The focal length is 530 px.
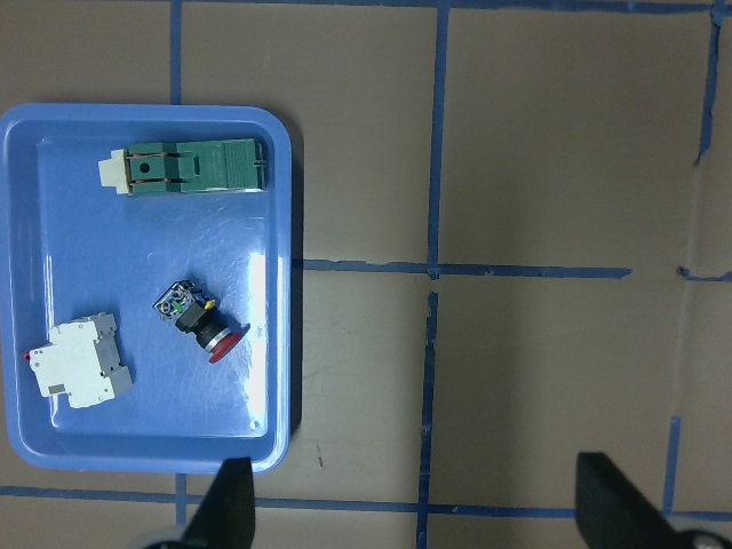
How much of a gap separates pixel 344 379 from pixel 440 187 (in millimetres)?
203

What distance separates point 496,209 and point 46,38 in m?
0.44

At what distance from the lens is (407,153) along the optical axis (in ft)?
1.59

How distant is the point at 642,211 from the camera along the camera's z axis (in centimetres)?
48.8

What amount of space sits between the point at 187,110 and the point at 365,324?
248mm

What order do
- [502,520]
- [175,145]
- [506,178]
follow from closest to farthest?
[175,145]
[506,178]
[502,520]

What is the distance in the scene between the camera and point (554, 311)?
0.50m

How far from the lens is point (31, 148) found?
482 mm

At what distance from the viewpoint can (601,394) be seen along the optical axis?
508 mm

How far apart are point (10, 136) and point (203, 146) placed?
173mm

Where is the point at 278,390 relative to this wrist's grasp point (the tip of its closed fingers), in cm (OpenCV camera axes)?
(-9.6, 4.8, 33.0)

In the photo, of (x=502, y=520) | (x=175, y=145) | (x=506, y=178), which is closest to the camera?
(x=175, y=145)

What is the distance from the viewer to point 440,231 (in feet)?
1.62

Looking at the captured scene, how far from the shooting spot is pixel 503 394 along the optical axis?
0.51 m

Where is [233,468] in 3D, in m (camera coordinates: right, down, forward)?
(-0.035, 0.049, 0.137)

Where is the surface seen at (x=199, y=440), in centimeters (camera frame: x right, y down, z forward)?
(-16.5, 16.0, 51.6)

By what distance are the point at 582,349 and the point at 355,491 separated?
0.26 meters

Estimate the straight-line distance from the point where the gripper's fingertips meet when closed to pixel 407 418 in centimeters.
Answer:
36.3

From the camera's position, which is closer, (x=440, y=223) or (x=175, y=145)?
(x=175, y=145)

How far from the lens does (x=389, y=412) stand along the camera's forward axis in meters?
0.51

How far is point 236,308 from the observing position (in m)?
0.50

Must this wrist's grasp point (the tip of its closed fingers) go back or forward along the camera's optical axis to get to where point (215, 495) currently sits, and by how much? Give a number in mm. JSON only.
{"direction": "back", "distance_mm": 37}

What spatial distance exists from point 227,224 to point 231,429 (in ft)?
0.65

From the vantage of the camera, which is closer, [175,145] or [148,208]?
[175,145]

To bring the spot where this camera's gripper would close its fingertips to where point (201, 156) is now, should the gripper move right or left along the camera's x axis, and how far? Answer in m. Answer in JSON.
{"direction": "left", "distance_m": 0.157}

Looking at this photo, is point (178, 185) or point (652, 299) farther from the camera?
point (652, 299)

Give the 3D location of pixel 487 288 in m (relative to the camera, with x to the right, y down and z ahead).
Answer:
(0.112, 0.011, 0.498)
